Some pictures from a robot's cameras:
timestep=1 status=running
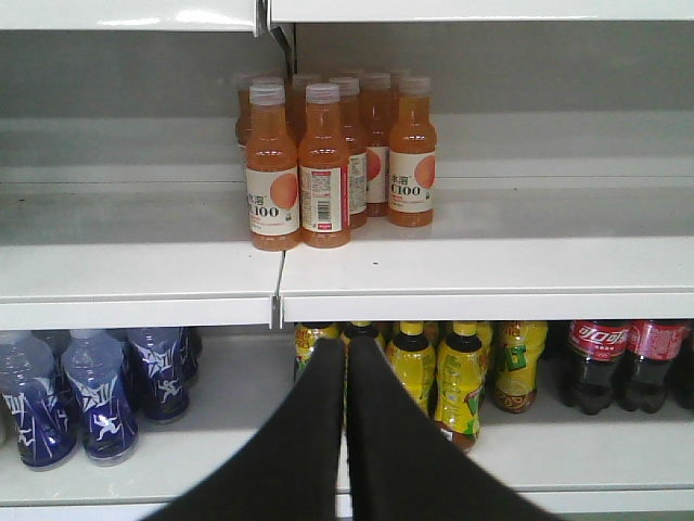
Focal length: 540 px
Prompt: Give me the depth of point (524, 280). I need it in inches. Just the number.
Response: 23.5

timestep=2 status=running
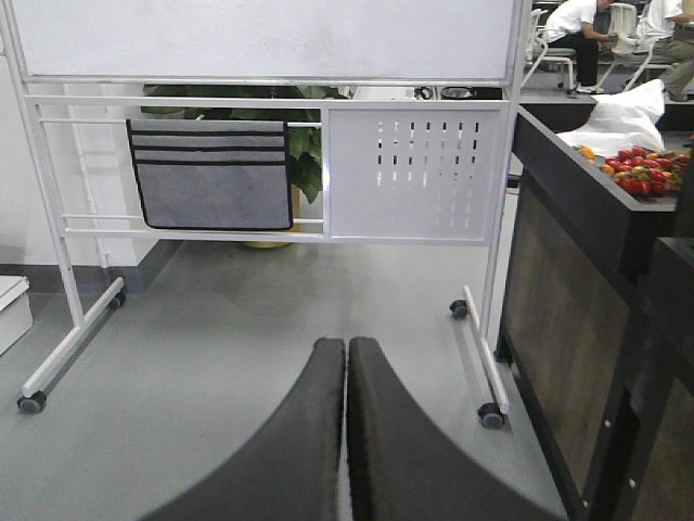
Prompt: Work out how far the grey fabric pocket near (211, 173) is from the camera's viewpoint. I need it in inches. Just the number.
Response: 54.0

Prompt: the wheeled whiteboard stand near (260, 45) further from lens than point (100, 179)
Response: No.

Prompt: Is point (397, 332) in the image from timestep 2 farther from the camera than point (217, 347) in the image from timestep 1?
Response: Yes.

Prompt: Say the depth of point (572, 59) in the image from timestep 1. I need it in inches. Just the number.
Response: 31.8

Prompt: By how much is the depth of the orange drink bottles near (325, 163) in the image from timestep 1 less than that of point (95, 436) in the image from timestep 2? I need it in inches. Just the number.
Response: 28.4

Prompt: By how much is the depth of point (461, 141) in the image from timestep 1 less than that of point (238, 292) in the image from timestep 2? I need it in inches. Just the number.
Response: 44.2

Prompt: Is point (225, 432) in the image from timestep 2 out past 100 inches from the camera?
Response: No.

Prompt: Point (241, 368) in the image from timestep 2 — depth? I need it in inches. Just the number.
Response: 62.7

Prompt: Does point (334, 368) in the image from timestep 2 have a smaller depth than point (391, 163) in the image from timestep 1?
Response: Yes.

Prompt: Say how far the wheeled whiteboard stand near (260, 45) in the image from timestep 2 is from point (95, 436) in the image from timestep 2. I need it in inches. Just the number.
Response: 40.9

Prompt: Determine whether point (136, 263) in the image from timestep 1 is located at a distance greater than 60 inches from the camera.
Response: No.

